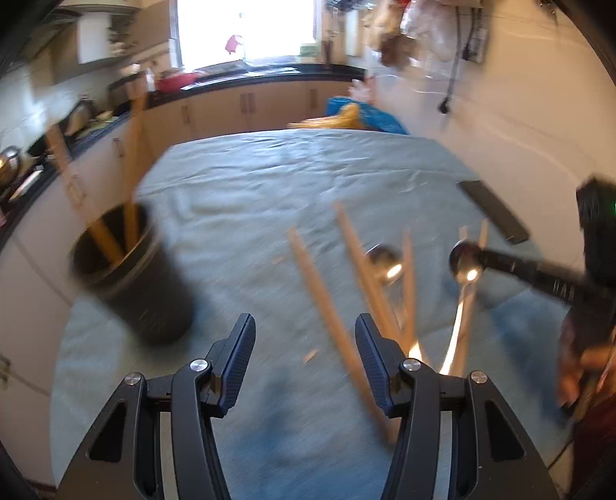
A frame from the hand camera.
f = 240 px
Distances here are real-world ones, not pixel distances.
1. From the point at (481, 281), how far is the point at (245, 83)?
144.2 cm
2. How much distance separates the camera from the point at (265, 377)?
16.1 cm
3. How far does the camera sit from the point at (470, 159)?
51.5 cm
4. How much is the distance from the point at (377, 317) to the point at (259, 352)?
10.4 cm
